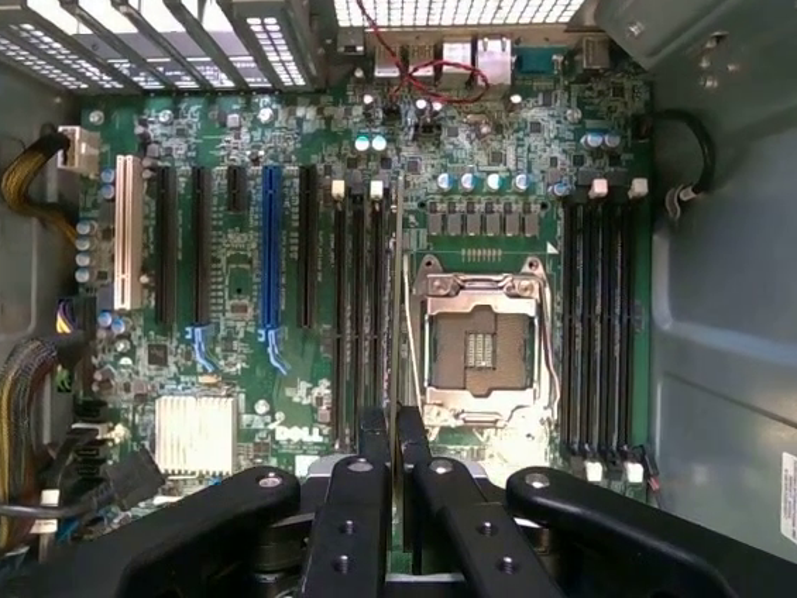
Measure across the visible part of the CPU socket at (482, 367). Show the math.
Real span ≈ 8.1 cm
Edge pixels: (482, 274), (482, 423)
Apparent span = 423 - 274 = 149 px
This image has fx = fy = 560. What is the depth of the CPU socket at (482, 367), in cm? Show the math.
Depth = focal length × real span / apparent span = 560 × 8.1 / 149 = 30.4 cm
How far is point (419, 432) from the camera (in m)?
0.137
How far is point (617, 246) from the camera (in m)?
0.297
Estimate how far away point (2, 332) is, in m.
0.270
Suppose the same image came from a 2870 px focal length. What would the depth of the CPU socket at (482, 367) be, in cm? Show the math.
Depth = focal length × real span / apparent span = 2870 × 8.1 / 149 = 156.0 cm
